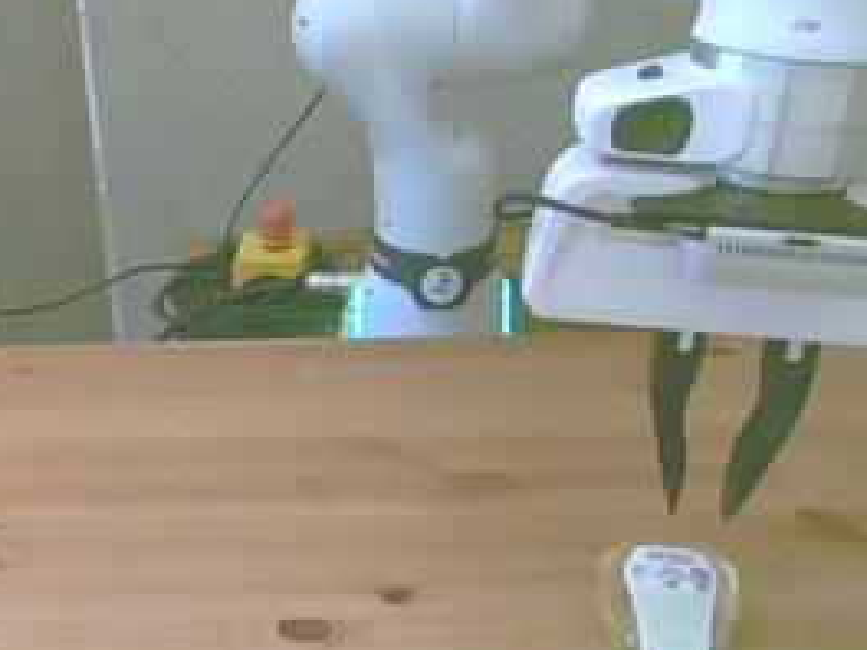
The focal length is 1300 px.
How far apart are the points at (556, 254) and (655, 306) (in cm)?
5.0
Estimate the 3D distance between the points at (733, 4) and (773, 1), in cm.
1.7
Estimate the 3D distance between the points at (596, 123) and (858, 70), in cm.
9.8
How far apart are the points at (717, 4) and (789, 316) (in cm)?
13.9
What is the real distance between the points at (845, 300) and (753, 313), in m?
0.038
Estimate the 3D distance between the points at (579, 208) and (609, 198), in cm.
1.3
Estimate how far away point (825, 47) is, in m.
0.494
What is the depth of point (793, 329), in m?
0.572
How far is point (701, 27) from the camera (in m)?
0.529
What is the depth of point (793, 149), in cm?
51.3
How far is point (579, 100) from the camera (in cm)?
55.4
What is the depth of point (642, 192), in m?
0.552
